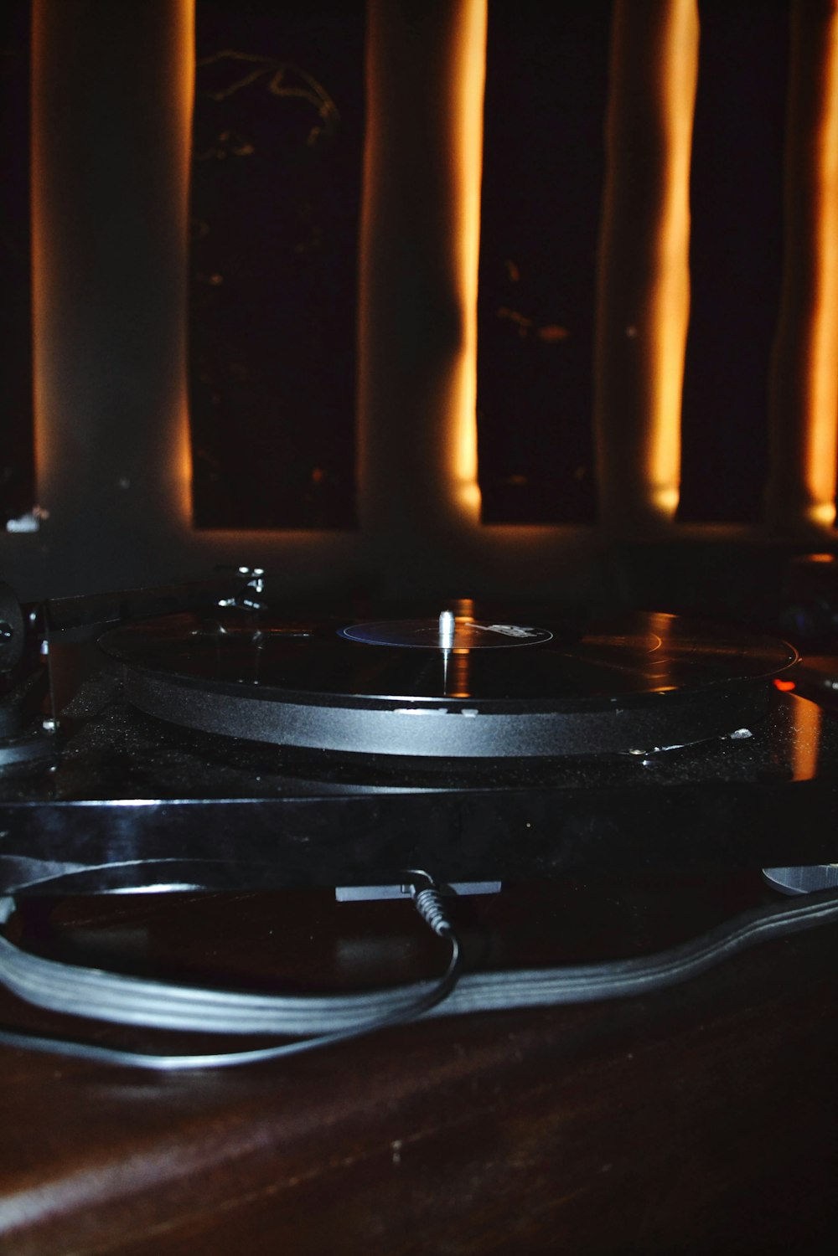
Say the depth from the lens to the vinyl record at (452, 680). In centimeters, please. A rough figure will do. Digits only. 51
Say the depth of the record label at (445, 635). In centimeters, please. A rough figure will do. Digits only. 63
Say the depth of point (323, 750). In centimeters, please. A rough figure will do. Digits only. 48
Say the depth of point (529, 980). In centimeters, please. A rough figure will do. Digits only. 43
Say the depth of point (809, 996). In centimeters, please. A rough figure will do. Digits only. 47
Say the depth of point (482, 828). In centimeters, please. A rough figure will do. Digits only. 44
